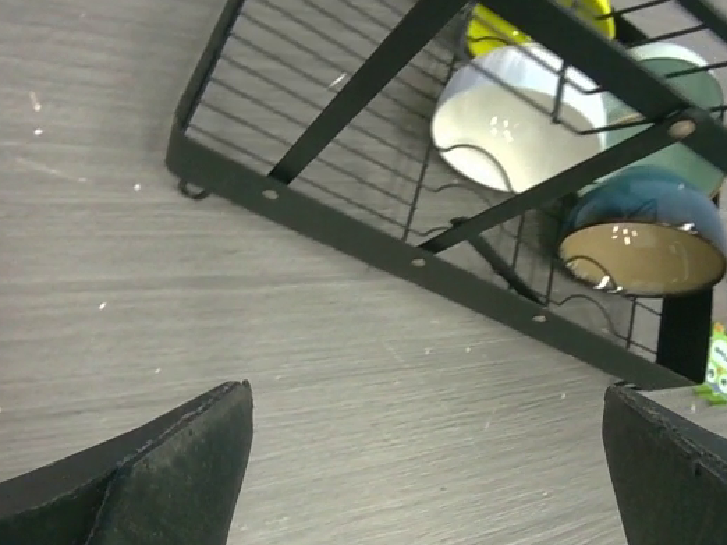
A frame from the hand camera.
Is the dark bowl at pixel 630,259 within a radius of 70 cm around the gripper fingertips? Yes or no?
yes
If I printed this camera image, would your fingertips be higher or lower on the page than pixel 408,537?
higher
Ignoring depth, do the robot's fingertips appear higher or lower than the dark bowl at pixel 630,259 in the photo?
lower
